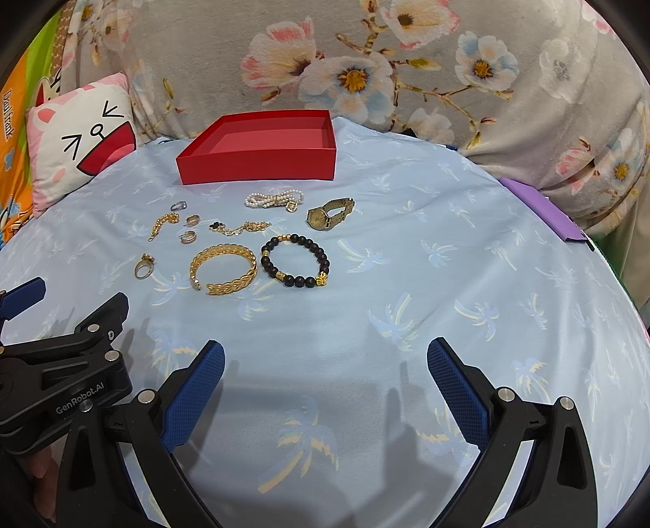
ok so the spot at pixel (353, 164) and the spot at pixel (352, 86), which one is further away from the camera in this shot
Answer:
the spot at pixel (352, 86)
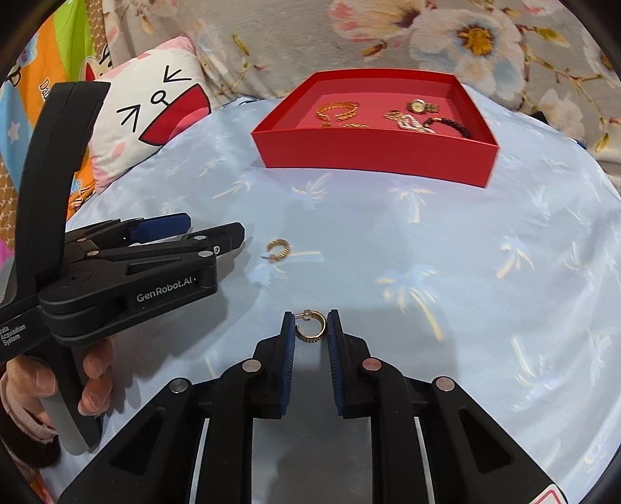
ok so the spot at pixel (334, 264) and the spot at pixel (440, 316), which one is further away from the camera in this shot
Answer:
the spot at pixel (334, 264)
